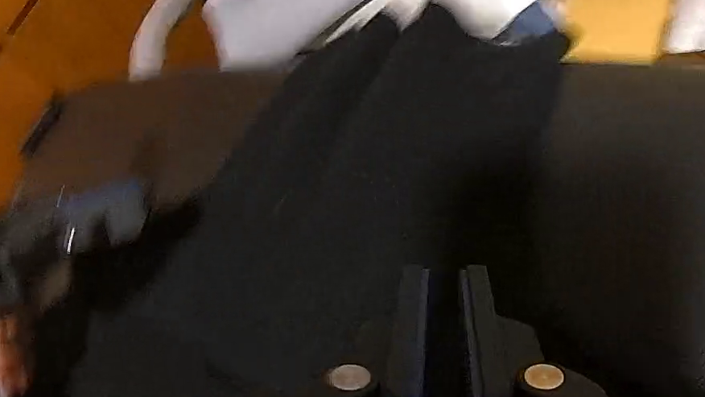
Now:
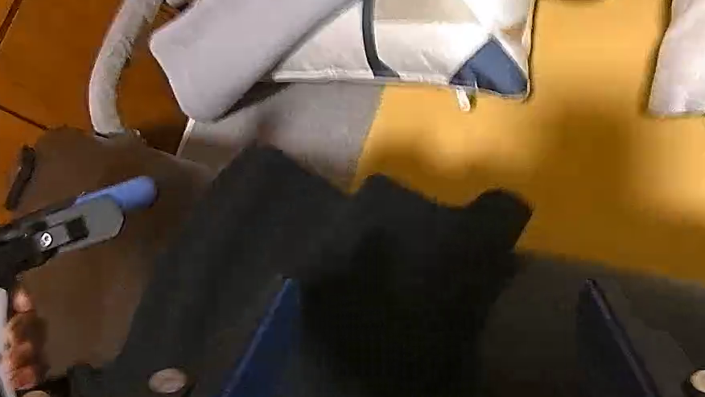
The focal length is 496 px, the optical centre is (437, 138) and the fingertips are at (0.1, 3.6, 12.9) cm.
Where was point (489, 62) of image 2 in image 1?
[534, 20]
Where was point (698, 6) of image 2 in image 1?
out of view
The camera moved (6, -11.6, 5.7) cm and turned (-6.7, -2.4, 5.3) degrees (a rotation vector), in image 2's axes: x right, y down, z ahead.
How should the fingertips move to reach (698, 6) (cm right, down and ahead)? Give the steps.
Match in image 1: out of view, so can't triangulate
Depth by eye ≈ 26.8 cm
Right of the camera ≈ 16.2 cm
Down from the camera ≈ -8.2 cm
From the fingertips = (right, down, depth) - fingertips = (16.2, -8.2, 26.8) - (0.1, 3.6, 12.9) = (16.1, -11.8, 13.9) cm
Is that point where the fingertips would close? no
